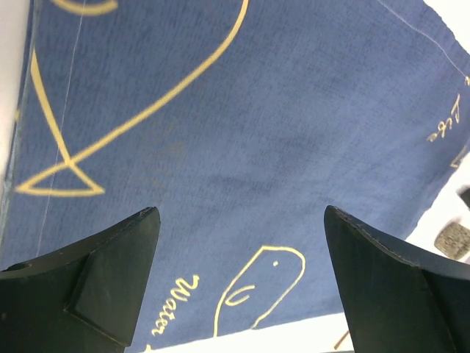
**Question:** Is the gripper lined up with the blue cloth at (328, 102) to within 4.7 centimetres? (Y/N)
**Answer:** N

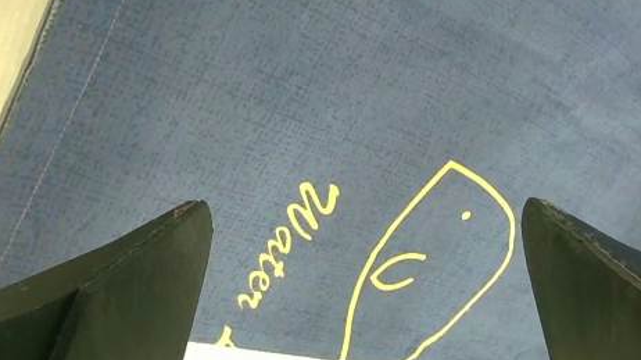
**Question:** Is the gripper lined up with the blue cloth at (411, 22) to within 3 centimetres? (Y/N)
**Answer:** N

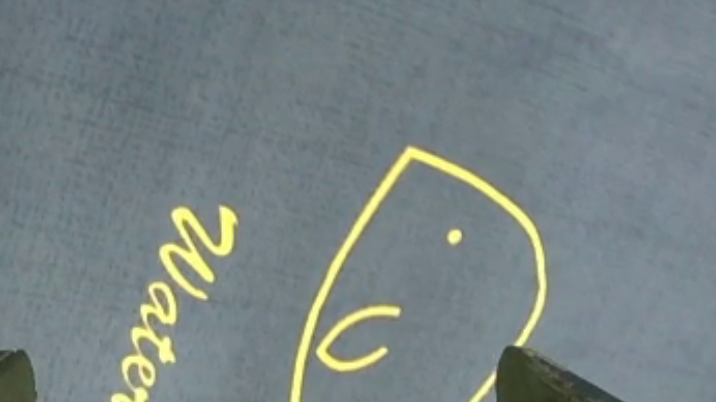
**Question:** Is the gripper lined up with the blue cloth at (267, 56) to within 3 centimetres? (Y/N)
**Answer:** N

